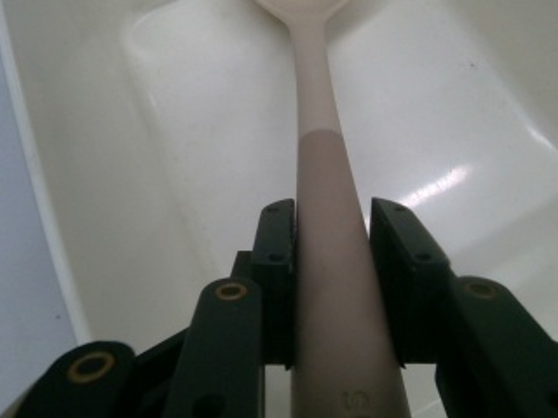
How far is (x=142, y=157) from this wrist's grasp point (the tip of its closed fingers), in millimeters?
113

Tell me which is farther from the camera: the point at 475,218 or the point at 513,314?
the point at 475,218

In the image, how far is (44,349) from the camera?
16.8 cm

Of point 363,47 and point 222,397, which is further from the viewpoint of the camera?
point 363,47

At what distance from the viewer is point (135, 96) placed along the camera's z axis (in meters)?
0.203

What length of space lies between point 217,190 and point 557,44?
16.9 cm

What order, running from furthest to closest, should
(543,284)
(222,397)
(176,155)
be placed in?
1. (176,155)
2. (543,284)
3. (222,397)

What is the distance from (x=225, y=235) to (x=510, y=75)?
166mm

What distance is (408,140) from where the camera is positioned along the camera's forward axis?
187 mm

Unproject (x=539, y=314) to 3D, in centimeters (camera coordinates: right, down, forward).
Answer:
(11.2, 4.5, 15.6)

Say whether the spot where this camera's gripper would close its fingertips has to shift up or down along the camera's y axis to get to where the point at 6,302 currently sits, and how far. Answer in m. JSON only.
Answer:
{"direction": "down", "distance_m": 0.035}

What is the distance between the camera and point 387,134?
0.188 meters

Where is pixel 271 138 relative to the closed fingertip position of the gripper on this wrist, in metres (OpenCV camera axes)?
(-0.018, -0.043, 0.079)

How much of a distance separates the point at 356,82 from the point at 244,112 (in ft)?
0.201

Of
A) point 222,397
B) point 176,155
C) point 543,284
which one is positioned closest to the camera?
point 222,397

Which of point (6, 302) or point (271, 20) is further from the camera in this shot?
point (271, 20)

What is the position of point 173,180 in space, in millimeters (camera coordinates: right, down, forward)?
(-51, -14, 188)

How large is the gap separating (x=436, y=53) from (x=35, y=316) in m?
0.237

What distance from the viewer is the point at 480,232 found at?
0.556 feet

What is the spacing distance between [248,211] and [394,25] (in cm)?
13.5

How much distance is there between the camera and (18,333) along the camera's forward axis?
17.1cm

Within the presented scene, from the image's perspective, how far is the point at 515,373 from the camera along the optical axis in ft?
0.159

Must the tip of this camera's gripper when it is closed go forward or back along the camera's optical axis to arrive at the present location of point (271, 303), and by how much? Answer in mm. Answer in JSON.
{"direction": "back", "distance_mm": 41}

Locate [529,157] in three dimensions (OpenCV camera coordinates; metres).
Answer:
(0.123, -0.025, 0.179)

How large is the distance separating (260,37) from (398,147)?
0.099 m

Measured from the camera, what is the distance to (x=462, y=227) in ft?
0.560

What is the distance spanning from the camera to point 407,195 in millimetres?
178
